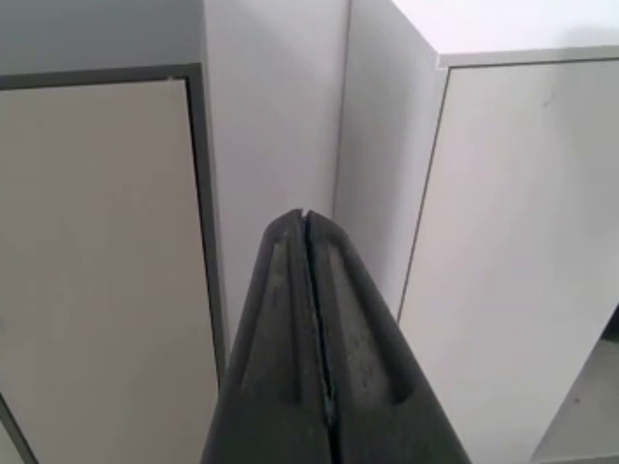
does the white cabinet @ (522, 39) sit closer to the lens than the point at (450, 381) does
yes

Which is at less depth: the point at (14, 412) or the point at (304, 157)?
It looks like the point at (14, 412) is nearer.

Is the point at (360, 44) in front of the point at (496, 14), as seen from the camera?
no

Answer this for the image: the point at (231, 11) closer to the camera than the point at (81, 210)?
no

